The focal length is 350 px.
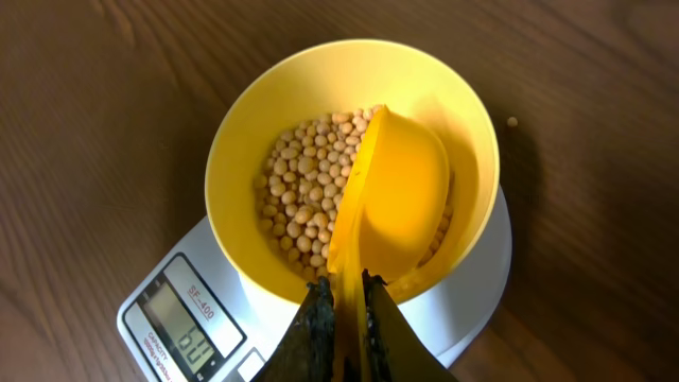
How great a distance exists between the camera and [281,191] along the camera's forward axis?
17.1 cm

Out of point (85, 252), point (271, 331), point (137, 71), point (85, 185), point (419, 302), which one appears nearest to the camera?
point (419, 302)

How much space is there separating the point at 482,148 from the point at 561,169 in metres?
0.104

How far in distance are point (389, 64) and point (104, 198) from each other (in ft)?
0.757

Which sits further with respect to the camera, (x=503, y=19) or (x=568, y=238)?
(x=503, y=19)

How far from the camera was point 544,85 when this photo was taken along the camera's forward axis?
0.731 ft

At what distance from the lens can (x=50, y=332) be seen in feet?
0.750

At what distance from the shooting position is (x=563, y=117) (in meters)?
0.213

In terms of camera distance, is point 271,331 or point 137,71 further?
point 137,71

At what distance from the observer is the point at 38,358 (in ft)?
0.735

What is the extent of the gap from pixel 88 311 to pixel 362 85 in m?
0.231

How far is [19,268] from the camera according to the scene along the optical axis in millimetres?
250

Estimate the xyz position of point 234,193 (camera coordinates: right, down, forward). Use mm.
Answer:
(-46, 2, 157)

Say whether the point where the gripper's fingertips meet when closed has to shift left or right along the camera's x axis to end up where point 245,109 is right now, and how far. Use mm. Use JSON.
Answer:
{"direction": "left", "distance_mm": 43}

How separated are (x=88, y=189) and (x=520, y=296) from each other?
306mm

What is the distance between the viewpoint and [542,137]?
212 mm

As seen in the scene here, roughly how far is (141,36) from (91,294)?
224 millimetres

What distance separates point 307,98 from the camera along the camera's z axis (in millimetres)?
176

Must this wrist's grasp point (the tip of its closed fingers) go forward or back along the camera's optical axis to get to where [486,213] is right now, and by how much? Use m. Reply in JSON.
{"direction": "forward", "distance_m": 0.025}

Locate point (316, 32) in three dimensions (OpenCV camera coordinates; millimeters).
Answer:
(-16, -124, 272)

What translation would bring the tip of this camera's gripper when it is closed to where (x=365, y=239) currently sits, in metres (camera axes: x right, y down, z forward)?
(0.010, -0.019, 0.015)

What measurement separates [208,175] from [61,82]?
0.877 ft

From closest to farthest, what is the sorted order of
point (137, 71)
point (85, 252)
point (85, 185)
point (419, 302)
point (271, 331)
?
point (419, 302), point (271, 331), point (85, 252), point (85, 185), point (137, 71)

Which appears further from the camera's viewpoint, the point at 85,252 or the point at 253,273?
the point at 85,252

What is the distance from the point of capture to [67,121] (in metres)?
0.291

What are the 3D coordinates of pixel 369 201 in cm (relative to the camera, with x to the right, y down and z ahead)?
(1.1, 0.4, 11.0)

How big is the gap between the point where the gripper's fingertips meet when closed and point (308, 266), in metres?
0.063
